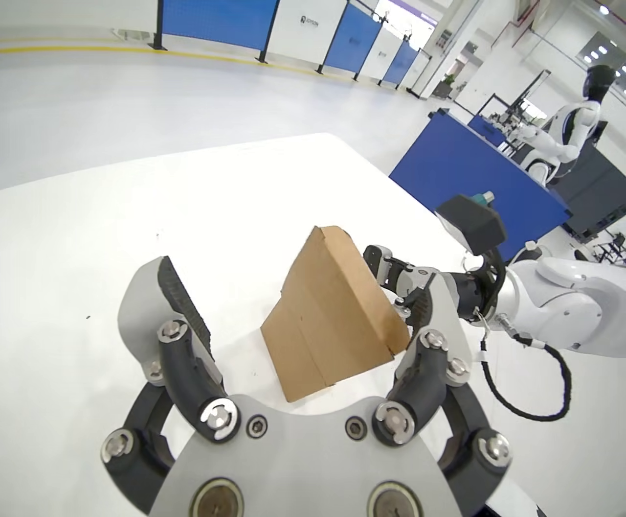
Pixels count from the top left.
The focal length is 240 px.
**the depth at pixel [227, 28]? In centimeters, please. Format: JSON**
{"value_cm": 240.4}

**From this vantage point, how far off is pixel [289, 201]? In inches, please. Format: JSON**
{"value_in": 16.2}

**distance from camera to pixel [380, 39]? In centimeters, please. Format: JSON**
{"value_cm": 416.5}

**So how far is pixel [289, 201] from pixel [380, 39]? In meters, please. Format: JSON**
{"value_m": 5.784}

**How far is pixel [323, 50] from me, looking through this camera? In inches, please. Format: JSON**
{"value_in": 140.6}

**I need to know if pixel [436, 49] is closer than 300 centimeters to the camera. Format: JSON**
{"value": false}

